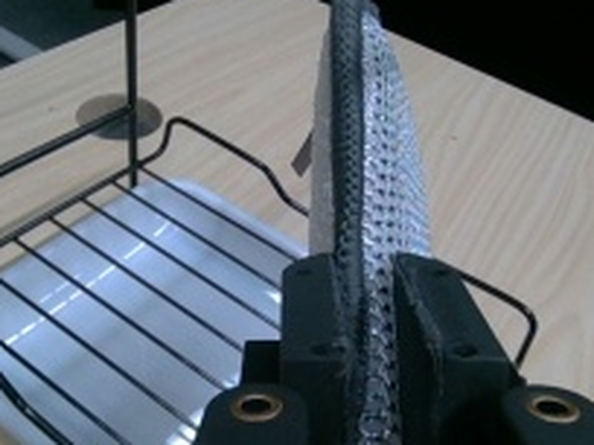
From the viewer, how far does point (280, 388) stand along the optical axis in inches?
2.89

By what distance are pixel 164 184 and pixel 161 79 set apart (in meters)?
0.126

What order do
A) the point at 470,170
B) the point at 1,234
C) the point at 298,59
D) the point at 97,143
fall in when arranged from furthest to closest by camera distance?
1. the point at 298,59
2. the point at 470,170
3. the point at 97,143
4. the point at 1,234

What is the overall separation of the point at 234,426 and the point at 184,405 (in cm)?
18.4

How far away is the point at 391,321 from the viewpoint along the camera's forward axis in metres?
0.099

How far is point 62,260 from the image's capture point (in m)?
0.282

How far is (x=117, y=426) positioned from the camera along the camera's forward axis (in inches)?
9.01

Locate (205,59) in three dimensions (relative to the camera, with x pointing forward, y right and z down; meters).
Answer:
(0.452, -0.064, -0.114)

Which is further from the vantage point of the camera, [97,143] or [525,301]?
[97,143]

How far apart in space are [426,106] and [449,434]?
40.3 cm

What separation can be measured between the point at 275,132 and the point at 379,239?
28.8 centimetres

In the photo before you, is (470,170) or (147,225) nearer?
(147,225)

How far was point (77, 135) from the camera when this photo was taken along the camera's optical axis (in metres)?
0.262

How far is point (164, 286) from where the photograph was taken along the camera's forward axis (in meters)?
0.283

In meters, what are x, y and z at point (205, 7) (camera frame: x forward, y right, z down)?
(0.514, -0.073, -0.171)

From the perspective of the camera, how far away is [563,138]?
458 mm

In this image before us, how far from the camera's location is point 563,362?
298mm

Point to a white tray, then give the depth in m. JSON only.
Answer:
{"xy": [56, 295], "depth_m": 0.266}
